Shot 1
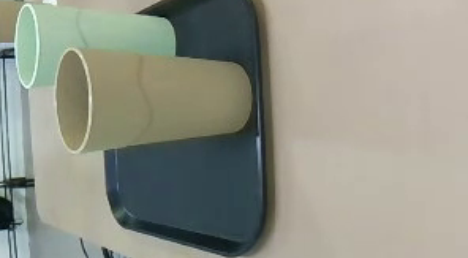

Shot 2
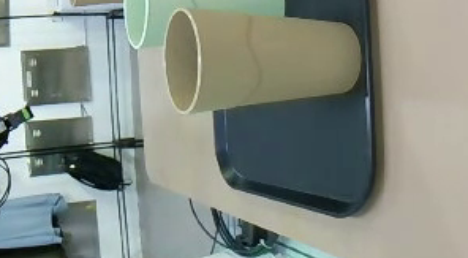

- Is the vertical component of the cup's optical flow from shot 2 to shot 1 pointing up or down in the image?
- down
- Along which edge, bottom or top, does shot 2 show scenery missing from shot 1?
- bottom
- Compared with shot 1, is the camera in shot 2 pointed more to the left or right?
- left
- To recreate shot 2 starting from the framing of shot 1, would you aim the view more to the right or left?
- left
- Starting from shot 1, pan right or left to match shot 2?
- left
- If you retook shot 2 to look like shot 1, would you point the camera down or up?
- up
